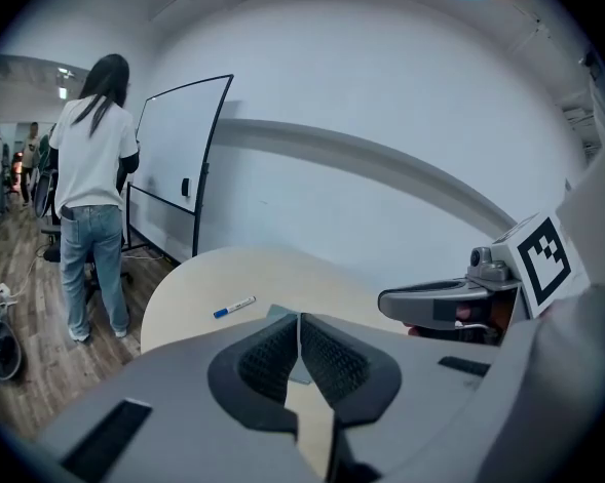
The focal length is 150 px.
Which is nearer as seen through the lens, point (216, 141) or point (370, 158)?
point (370, 158)

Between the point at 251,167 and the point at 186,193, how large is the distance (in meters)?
0.50

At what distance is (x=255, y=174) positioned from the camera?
1.07 metres

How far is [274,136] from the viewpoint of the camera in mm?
971

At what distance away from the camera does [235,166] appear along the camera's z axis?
1.09 meters

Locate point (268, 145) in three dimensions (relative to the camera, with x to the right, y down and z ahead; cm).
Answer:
(-24.2, -69.9, 99.5)

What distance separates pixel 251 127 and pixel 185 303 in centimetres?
123.2

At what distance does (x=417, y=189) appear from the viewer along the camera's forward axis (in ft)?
2.65

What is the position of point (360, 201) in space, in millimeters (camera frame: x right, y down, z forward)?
(360, -250, 921)

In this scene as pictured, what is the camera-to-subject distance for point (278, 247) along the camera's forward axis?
3.413ft

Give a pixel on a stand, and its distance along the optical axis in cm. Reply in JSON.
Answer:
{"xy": [181, 162], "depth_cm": 83.5}

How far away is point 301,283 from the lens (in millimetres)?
714

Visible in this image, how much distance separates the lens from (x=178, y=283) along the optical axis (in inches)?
17.67

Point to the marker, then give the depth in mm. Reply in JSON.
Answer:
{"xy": [234, 307], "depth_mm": 455}

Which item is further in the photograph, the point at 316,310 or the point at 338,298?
the point at 338,298

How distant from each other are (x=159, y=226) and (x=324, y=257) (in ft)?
6.68

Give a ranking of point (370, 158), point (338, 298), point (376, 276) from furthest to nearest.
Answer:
point (376, 276)
point (370, 158)
point (338, 298)

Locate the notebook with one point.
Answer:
(279, 313)

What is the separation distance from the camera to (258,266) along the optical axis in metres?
0.74

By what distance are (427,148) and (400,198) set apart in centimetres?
33.6
